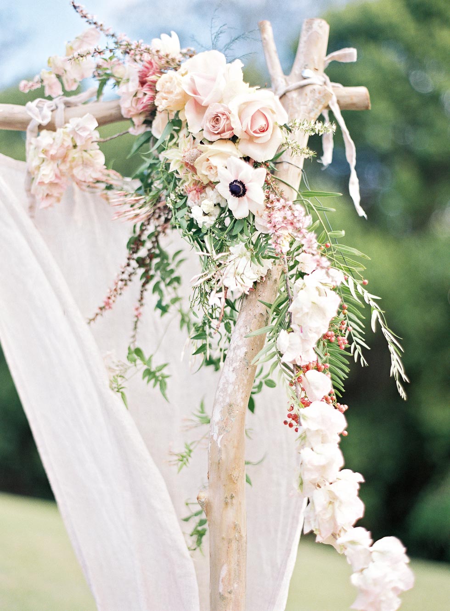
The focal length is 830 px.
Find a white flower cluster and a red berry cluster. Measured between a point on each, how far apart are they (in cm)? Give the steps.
White flower cluster: pixel (310, 314), depth ≈ 87.4 cm
Red berry cluster: pixel (304, 398), depth ≈ 89.7 cm
Gap across the image ≈ 9.1 cm
Depth gap = 89.7 − 87.4 = 2.3 cm
Total distance = √(gap across the image² + depth gap²) = √(9.1² + 2.3²) = 9.4 cm
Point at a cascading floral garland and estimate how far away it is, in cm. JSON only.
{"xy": [234, 246], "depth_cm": 96.5}
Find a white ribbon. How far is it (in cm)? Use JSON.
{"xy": [339, 118], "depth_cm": 111.8}
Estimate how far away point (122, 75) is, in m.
1.155
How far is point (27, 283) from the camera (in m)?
1.088
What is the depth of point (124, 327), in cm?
126.6
